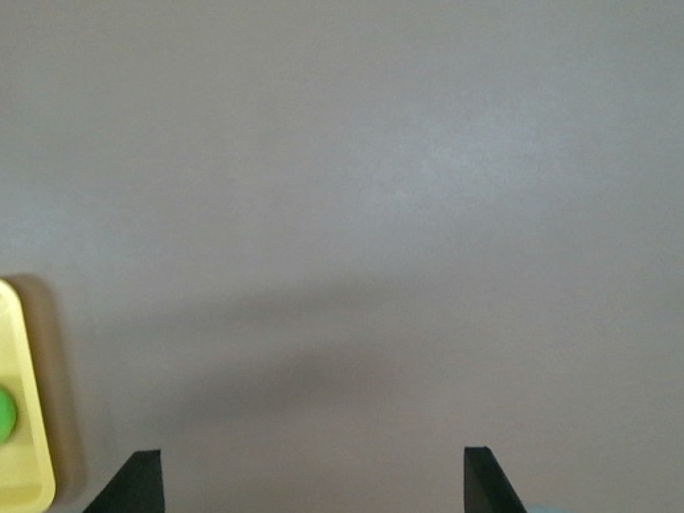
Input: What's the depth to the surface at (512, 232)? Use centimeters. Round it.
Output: I'd say 51 centimeters.
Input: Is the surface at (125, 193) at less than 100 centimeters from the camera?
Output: Yes.
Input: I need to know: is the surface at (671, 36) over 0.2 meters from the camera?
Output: Yes.
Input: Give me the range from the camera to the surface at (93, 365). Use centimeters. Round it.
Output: The surface at (93, 365) sits about 56 centimeters away.
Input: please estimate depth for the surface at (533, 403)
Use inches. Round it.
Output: About 21 inches.
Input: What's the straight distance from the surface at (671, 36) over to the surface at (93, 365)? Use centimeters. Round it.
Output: Looks like 68 centimeters.
